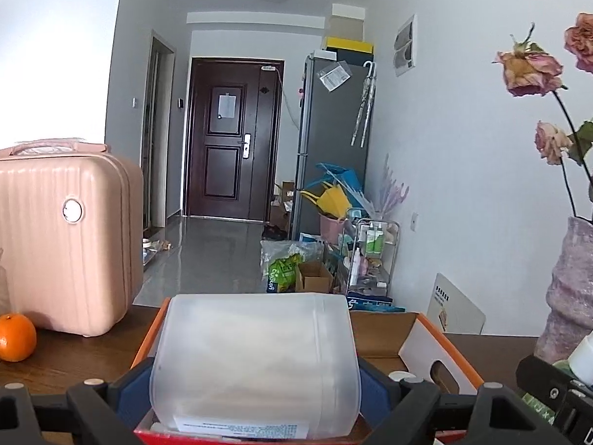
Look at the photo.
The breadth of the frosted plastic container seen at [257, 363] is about 7.7cm.
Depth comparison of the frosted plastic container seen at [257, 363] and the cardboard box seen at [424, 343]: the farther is the cardboard box.
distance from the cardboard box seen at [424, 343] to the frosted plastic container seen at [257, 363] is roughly 35.6cm
